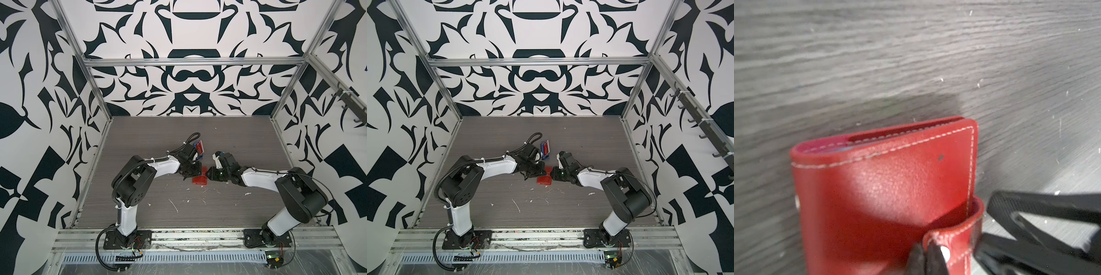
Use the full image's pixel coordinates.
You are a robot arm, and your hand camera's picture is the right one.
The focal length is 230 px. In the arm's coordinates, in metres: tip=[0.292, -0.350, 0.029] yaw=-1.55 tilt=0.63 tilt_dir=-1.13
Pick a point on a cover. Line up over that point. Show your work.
Cover: at (882, 189)
Spot straight below the gripper: (900, 241)
Offset right in the picture: about -0.016 m
Offset up in the picture: about 0.037 m
Picture right, in the arm's axes = (cos(yaw), sin(yaw)) = (cos(-1.55), sin(-1.55)) = (0.021, -1.000)
Picture up, in the arm's axes = (-sin(yaw), cos(yaw)) = (1.000, 0.021)
Move = offset right * picture right + offset up * picture up = -0.016 * (0.021, -1.000) + 0.037 * (1.000, 0.021) = (0.037, 0.017) m
Goal = tip + move = (0.292, -0.350) + (0.037, 0.017) = (0.329, -0.333) m
Distance to move = sqrt(0.037^2 + 0.017^2) = 0.041 m
Lined up before moving (within 0.02 m)? 0.041 >= 0.02, so no
